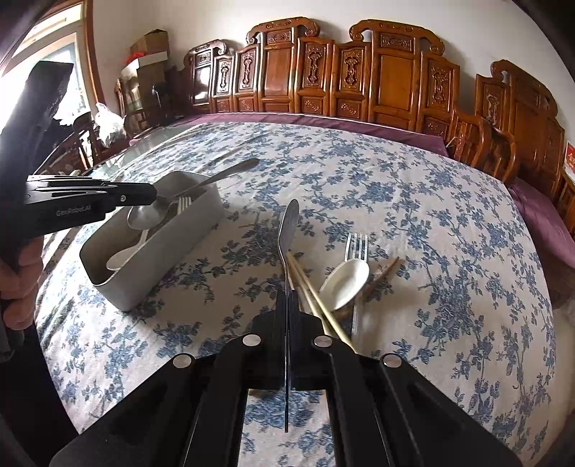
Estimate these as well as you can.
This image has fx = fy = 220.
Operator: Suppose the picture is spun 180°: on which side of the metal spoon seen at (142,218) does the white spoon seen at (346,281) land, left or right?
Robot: left
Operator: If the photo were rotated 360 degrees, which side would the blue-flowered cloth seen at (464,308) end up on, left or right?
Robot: right
